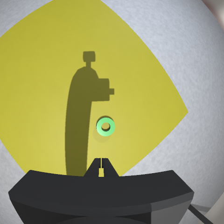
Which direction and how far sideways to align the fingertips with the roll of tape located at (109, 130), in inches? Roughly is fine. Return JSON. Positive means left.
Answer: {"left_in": -1}
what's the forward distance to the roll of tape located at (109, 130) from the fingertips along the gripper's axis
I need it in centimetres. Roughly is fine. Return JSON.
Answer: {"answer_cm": 27}
